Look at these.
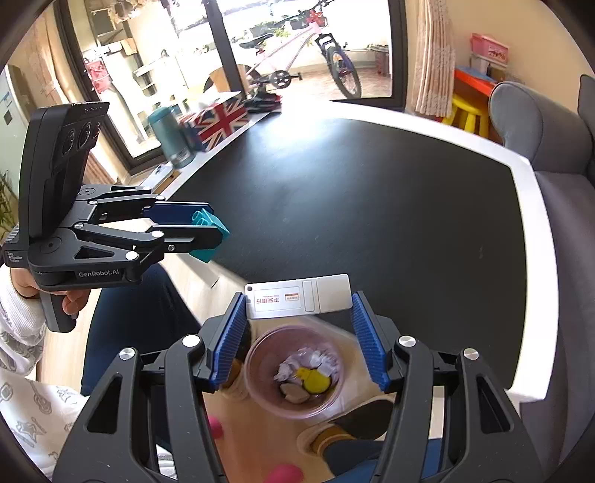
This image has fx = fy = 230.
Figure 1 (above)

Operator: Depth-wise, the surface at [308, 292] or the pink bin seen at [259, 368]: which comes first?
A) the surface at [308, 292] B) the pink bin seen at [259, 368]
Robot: A
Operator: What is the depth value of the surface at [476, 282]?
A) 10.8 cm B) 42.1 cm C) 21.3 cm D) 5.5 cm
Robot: C
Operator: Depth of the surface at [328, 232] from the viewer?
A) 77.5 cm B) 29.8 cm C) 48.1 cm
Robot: B
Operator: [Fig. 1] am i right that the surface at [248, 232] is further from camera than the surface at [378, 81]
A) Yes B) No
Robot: B
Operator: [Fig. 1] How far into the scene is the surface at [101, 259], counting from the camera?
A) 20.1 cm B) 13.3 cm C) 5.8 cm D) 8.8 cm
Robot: D
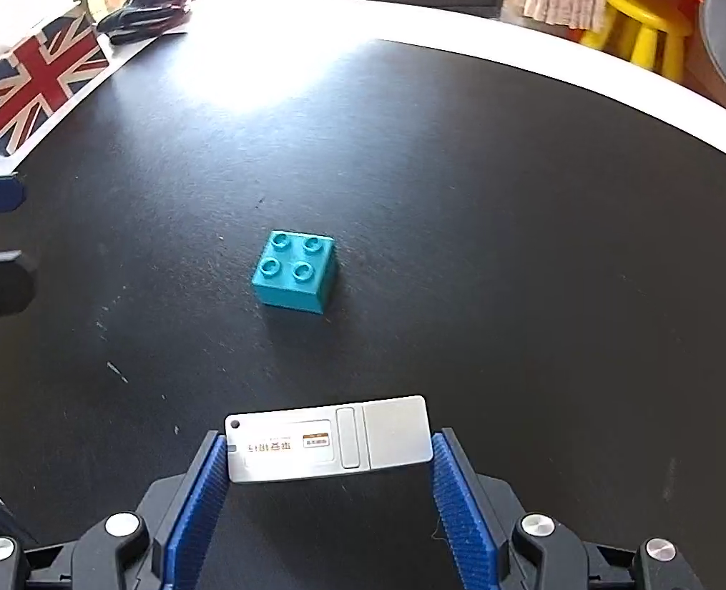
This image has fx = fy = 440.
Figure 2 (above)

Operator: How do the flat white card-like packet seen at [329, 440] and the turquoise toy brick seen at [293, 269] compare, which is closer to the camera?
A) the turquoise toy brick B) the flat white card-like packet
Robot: B
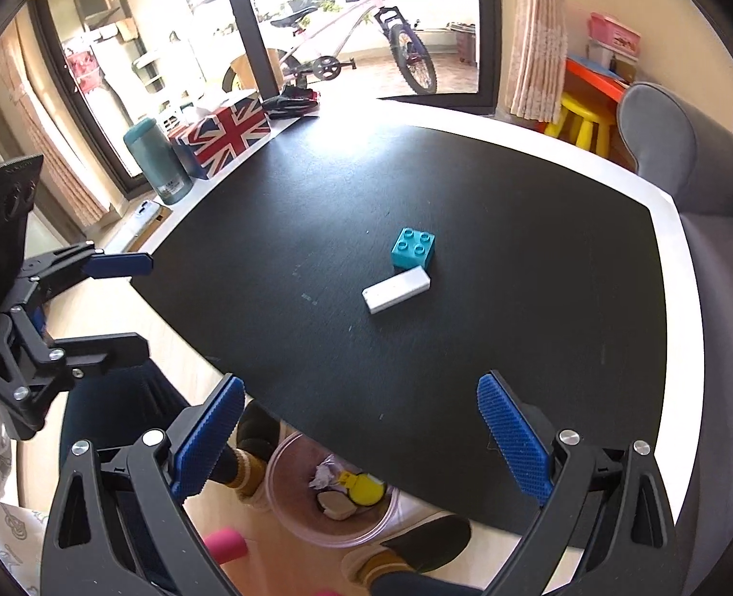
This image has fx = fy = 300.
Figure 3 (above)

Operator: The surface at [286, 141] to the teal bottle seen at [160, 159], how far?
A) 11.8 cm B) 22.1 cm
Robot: B
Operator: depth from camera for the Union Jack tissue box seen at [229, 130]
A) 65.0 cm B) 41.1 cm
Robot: B
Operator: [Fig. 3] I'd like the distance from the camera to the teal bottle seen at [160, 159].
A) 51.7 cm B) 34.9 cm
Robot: B
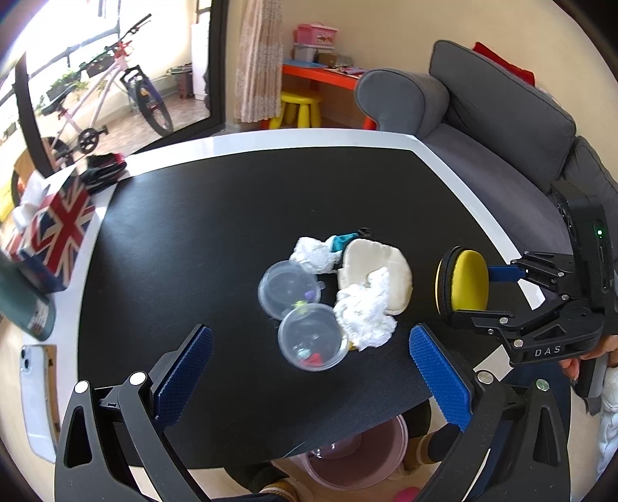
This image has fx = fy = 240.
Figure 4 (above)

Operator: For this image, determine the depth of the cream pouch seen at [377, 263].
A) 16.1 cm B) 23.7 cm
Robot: B
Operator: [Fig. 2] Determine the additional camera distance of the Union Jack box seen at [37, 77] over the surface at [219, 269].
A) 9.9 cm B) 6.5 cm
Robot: A
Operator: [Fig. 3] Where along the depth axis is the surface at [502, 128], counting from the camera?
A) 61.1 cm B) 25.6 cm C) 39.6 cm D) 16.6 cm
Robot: C
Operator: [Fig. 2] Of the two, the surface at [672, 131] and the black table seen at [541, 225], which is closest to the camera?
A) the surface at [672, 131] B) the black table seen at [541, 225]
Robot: B
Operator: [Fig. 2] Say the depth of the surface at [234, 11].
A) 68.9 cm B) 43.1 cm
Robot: B
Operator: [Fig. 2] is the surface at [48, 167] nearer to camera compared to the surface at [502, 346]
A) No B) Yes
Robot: A
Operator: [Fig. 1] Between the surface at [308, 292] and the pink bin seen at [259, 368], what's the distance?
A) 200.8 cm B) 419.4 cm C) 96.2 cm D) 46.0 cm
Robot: D
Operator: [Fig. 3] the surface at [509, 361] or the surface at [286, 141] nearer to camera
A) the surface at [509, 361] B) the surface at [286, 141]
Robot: A
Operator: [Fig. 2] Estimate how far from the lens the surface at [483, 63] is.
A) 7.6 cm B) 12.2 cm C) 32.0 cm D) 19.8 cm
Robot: C
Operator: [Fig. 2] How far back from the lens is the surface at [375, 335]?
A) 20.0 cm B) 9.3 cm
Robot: A
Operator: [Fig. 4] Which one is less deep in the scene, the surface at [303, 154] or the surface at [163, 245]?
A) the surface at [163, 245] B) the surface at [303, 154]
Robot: A
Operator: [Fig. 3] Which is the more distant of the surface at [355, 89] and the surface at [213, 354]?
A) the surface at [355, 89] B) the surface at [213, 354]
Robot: A
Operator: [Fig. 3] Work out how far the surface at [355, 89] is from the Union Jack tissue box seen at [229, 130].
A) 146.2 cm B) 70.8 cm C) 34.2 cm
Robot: A
